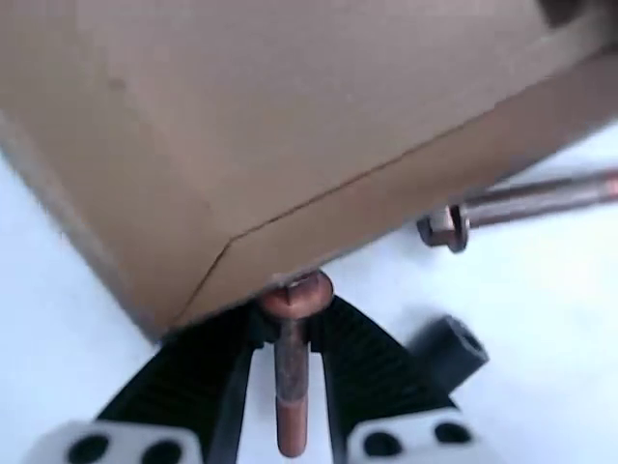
Input: Quick one: depth of the cardboard box at x=241, y=144? Give it in centimeters. Digits only.
Output: 13.9
Input: Which sits closer to the camera, the point at x=304, y=430 or the point at x=574, y=16, in this frame?
Output: point at x=574, y=16
Input: I'm wondering how far the cardboard box at x=241, y=144 is from the copper bolt at x=291, y=377. Give it in centimeters. Digits only.
Output: 7.3
Input: What's the z-distance of the copper bolt at x=291, y=377 from the camera? Give it in centimeters. Digits only.
Output: 13.1
Input: Work out how far the point at x=216, y=39 is from the point at x=305, y=147. Give it in centimeters. Digits only.
Output: 4.1
Input: distance camera the point at x=305, y=147
Give it in centimeters. Digits only.
Output: 13.8
Input: Find out if the point at x=317, y=157 is farther than 7 centimetres from the camera
Output: yes
